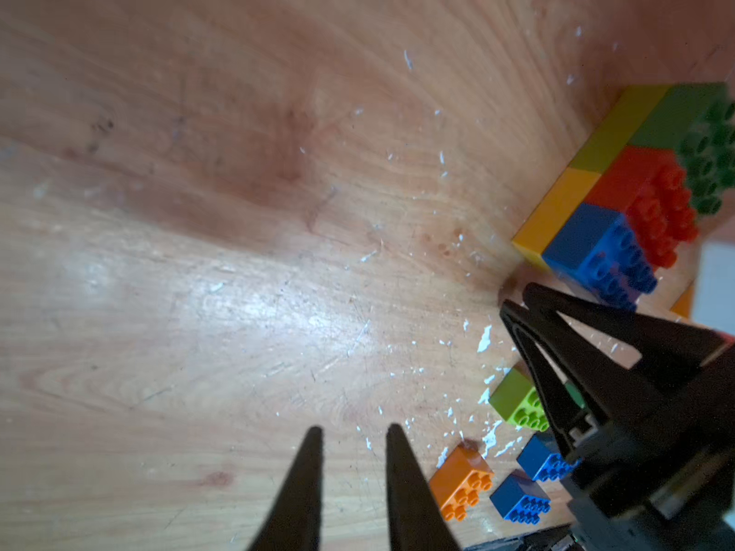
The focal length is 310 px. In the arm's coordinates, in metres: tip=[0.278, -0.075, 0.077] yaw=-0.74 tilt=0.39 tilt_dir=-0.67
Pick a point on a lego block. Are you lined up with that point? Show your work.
Lego block: at (633, 191)
Going straight down, the gripper lands at: (303, 325)
Offset right in the picture ≈ 0.147 m
Offset up in the picture ≈ 0.054 m
Picture right, in the arm's axes = (cos(yaw), sin(yaw)) = (cos(-0.74), sin(-0.74)) = (0.738, -0.674)
Picture up, in the arm's axes = (-sin(yaw), cos(yaw)) = (0.674, 0.738)
Move = offset right * picture right + offset up * picture up = 0.147 * (0.738, -0.674) + 0.054 * (0.674, 0.738) = (0.145, -0.059) m
New position = tip + move = (0.278, -0.075) + (0.145, -0.059) = (0.423, -0.134) m
Length of the move = sqrt(0.145^2 + (-0.059)^2) = 0.157 m
Lined up (within 0.02 m)? 0.157 >= 0.02, so no
